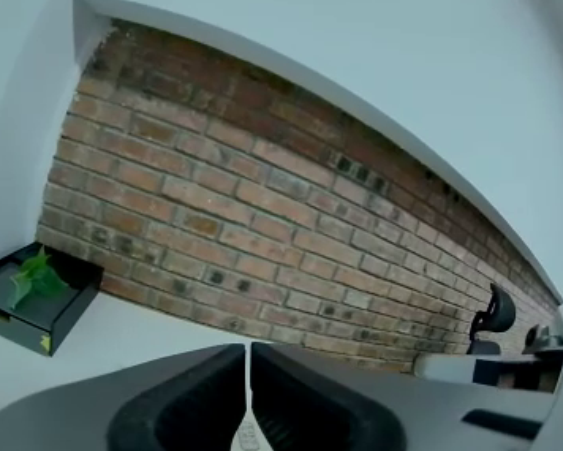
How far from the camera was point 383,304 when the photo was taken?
0.824 metres

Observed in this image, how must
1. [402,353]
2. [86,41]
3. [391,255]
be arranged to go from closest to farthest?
[86,41], [391,255], [402,353]

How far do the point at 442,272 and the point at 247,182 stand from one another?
863 millimetres

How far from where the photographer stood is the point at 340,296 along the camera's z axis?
2.484 ft

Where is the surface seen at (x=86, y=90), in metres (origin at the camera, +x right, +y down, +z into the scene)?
(-0.484, -0.353, 0.437)

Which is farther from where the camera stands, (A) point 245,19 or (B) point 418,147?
(B) point 418,147

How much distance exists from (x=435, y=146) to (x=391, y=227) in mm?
291

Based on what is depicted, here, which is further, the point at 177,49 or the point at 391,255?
the point at 391,255

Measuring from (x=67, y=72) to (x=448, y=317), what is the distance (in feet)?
5.352

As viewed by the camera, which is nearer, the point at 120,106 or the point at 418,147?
the point at 120,106

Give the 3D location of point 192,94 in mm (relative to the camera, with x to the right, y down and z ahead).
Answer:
(-216, -334, 526)

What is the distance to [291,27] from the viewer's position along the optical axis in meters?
0.418

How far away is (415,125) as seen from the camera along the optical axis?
0.551 m

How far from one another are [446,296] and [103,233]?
1.298 meters

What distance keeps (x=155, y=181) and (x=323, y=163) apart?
452 millimetres

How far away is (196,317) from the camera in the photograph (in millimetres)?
624

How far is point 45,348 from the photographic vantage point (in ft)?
0.865

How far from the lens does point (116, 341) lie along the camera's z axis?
410 mm

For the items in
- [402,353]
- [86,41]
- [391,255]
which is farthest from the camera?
[402,353]

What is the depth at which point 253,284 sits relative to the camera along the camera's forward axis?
65.8cm

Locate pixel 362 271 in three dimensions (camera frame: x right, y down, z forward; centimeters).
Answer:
(26.8, 14.9, 76.7)

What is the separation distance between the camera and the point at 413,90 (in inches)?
20.90

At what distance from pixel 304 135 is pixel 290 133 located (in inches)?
1.61
